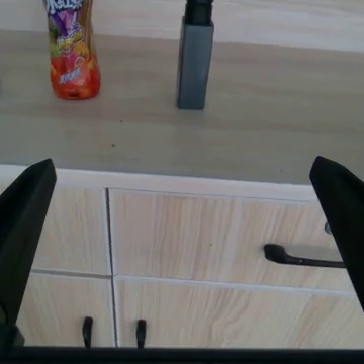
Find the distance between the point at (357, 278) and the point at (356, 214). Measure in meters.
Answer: 0.018 meters.
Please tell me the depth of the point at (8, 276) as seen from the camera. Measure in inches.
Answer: 3.1 inches.
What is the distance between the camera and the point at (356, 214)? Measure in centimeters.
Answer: 9.8 centimeters.
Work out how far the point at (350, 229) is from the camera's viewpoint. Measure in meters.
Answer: 0.101 meters.
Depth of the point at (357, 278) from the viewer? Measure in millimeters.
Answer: 98 millimeters.
